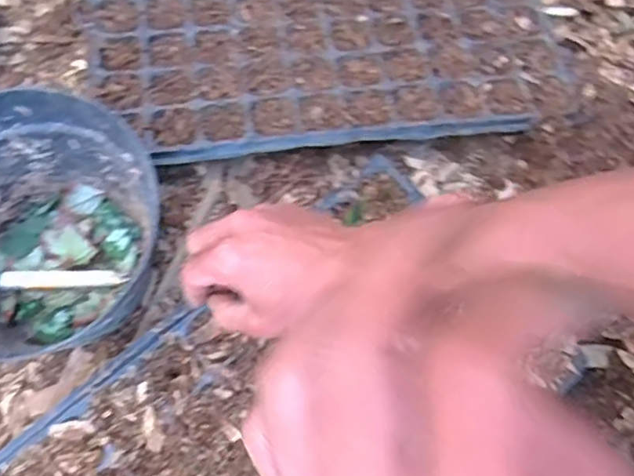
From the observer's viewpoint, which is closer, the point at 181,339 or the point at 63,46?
the point at 181,339

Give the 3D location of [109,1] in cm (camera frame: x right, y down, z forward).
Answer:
(-23.7, -27.0, 68.5)

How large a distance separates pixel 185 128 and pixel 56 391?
11.18 inches

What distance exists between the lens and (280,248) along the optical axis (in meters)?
0.387

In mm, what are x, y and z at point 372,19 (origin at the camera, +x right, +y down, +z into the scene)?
(64, -253, 710)

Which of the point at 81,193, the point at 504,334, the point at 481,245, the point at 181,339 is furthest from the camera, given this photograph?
the point at 81,193

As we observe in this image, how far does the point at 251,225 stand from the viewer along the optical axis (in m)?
0.396

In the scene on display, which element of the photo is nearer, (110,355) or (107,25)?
(110,355)

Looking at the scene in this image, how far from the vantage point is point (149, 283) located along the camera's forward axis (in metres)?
0.599

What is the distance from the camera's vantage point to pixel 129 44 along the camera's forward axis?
668 mm

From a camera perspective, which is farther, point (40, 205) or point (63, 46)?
point (63, 46)

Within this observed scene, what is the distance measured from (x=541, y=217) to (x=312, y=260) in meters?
0.135

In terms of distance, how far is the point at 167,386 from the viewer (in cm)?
53.0

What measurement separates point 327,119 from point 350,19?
14.6 centimetres

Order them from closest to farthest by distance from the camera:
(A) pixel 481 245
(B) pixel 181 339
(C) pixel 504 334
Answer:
(C) pixel 504 334 → (A) pixel 481 245 → (B) pixel 181 339

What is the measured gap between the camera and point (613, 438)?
60.4cm

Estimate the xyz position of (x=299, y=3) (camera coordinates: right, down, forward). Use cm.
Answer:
(-2.0, -27.3, 71.0)

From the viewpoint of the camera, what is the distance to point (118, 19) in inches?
26.76

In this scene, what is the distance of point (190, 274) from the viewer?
415mm

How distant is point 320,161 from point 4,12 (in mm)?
432

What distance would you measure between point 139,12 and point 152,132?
6.29 inches

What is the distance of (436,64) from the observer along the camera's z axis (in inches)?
27.26

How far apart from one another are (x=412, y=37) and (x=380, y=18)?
0.044 meters
